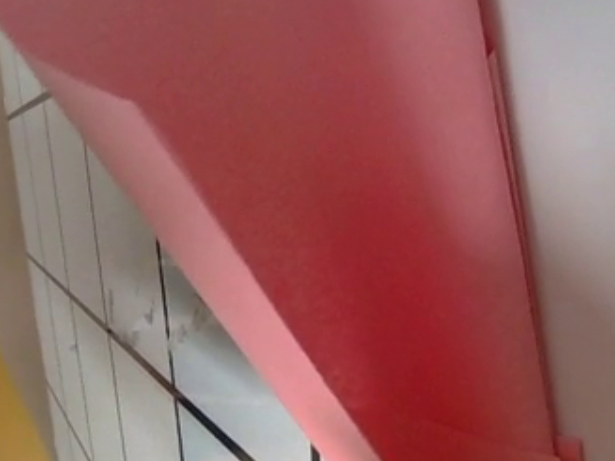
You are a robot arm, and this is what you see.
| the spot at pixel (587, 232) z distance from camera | 7cm |
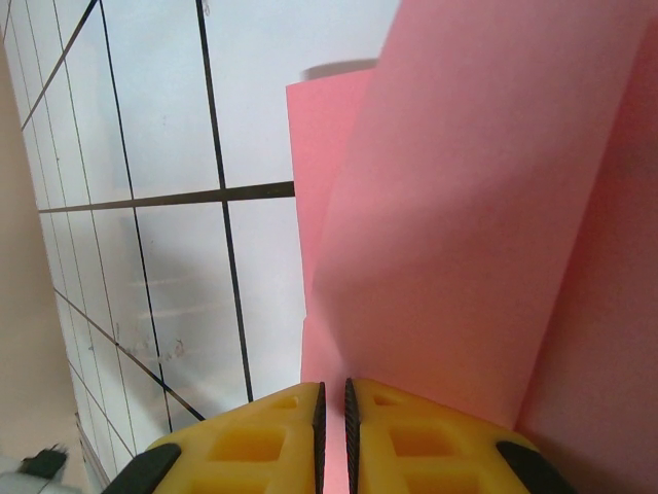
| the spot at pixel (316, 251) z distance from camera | 10cm |
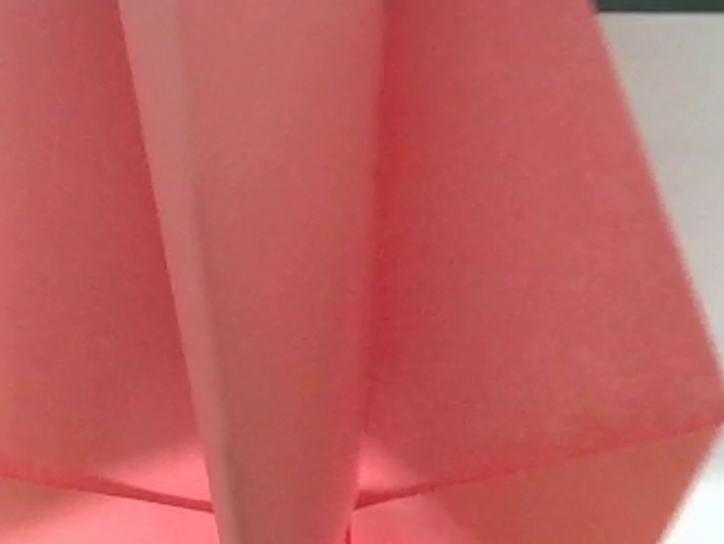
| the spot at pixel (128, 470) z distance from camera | 13cm |
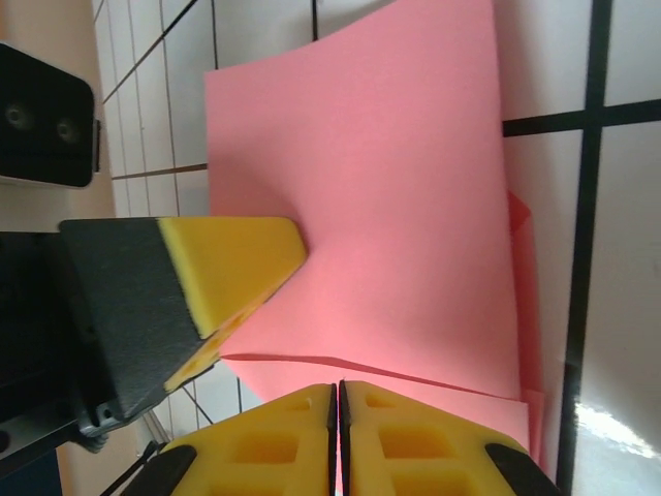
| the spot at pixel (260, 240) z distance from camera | 12cm |
